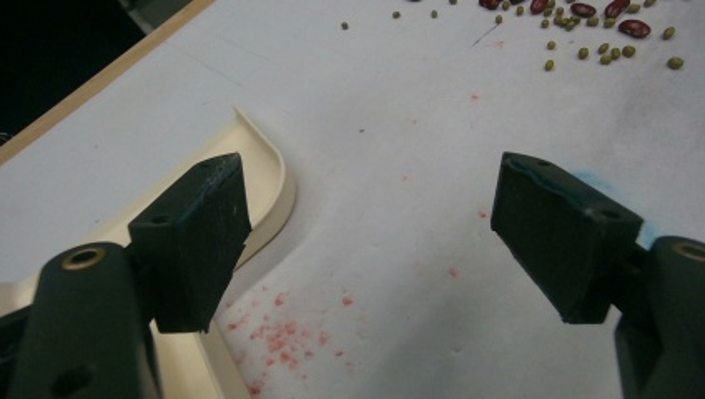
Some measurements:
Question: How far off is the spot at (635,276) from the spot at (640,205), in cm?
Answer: 8.7 cm

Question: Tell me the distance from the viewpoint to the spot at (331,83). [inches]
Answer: 9.3 in

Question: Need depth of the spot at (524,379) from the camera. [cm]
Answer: 12.0 cm

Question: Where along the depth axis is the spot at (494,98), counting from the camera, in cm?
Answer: 18.8 cm

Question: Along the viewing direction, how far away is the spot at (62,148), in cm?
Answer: 30.2 cm

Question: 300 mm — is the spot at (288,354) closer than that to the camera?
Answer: yes

